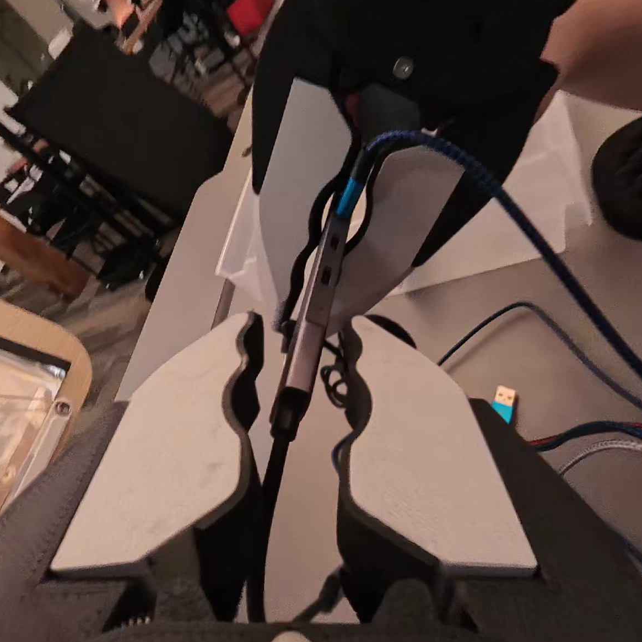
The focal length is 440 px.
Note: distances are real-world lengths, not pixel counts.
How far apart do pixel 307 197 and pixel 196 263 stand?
55.0 centimetres

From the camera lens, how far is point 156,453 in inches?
3.09

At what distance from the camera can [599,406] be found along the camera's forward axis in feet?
0.91

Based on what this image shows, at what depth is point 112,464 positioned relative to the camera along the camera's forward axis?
76mm

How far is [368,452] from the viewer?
0.262 feet

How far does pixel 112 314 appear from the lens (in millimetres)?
2502

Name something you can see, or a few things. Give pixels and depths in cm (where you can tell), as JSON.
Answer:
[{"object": "black lead", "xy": [269, 480]}, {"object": "desk", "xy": [635, 336]}, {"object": "hub", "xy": [309, 325], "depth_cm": 12.7}]

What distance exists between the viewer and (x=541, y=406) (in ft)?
0.96

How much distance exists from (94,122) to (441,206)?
980mm

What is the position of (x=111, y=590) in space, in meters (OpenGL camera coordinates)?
(-0.029, -0.037, -0.057)

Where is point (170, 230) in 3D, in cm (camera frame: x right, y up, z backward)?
(-92.9, 54.4, -272.3)

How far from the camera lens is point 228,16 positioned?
12.371 ft

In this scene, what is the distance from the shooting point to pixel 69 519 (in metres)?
0.07

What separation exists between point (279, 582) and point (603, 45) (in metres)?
0.36
